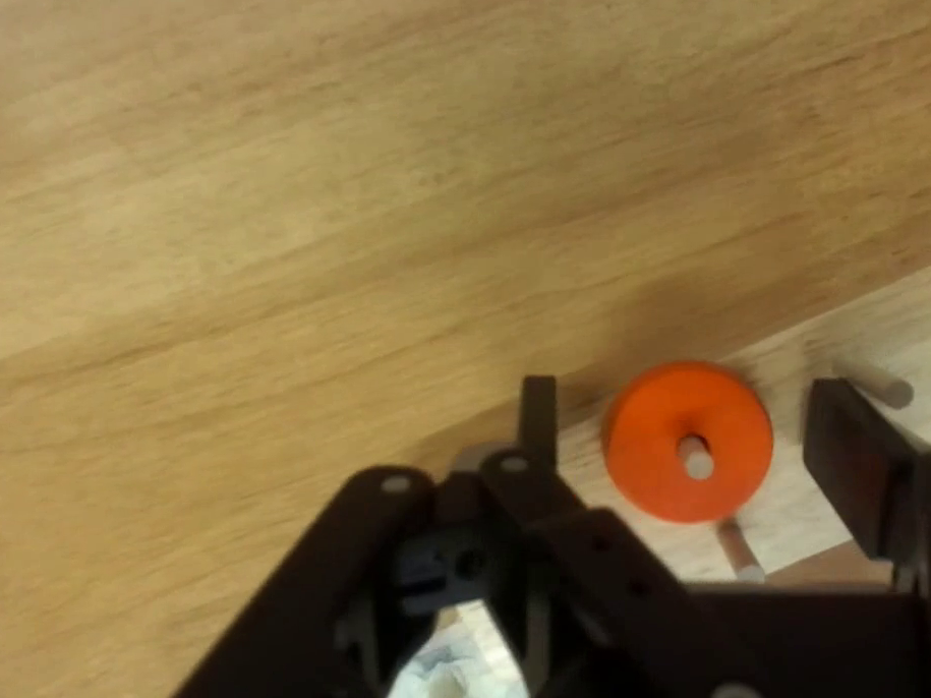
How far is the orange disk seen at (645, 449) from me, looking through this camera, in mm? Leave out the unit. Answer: 162
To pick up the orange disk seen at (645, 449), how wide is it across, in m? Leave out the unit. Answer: 0.036
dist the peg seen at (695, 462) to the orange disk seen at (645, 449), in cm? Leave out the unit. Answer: 1.2
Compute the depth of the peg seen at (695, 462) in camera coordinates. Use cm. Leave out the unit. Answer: 15.4
